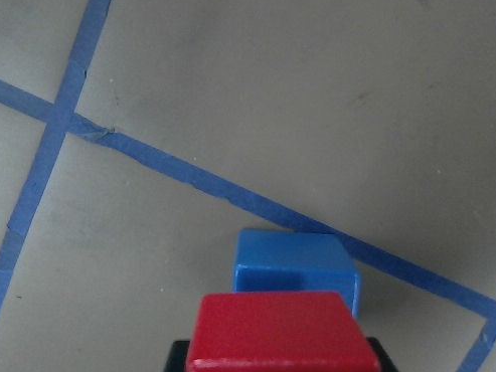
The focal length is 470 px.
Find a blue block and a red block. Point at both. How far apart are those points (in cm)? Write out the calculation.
Blue block: pixel (293, 266), depth ~ 17.9 cm
Red block: pixel (283, 363), depth ~ 12.4 cm
Gap across the image ~ 2.0 cm
Depth gap = 17.9 - 12.4 = 5.5 cm
Straight-line distance = sqrt(gap across the image**2 + depth gap**2) = sqrt(2.0**2 + 5.5**2) = 5.9 cm
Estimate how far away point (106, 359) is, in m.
0.243
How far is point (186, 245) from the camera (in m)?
0.229
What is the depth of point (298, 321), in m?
0.145
